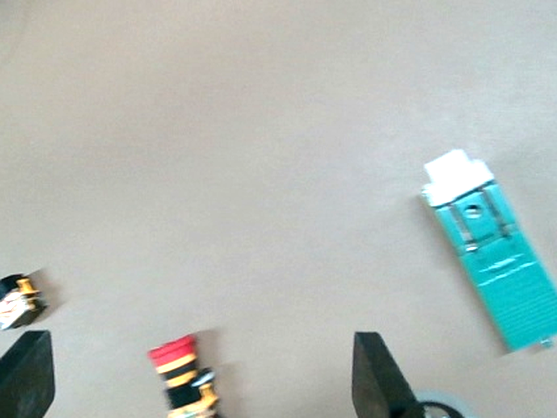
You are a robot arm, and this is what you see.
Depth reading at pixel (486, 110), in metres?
0.380
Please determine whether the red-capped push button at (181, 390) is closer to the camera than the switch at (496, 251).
No.
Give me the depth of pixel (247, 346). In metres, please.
0.420
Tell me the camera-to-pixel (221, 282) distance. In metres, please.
0.430
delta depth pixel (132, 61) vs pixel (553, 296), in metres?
0.137
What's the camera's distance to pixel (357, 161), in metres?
0.404
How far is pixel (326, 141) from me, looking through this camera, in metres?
0.413
